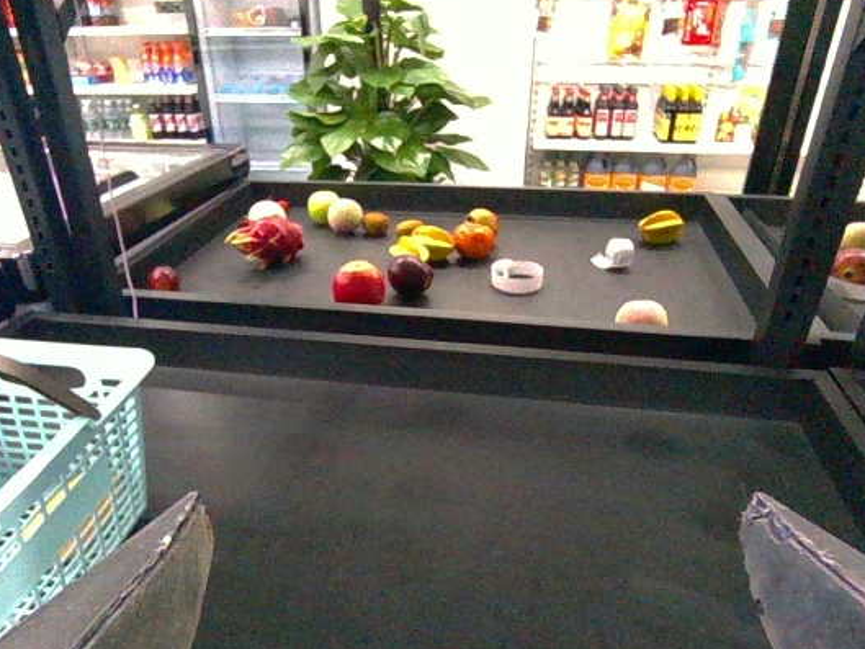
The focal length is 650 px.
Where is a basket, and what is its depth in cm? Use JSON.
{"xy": [67, 469], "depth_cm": 53.1}
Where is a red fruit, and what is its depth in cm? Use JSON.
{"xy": [165, 280], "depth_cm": 113.1}
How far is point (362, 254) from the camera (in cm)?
135.5
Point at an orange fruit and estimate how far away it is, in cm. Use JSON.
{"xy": [475, 239], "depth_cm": 130.9}
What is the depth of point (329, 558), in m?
0.665
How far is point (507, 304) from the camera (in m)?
1.149
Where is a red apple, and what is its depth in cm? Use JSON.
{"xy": [358, 281], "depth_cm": 111.2}
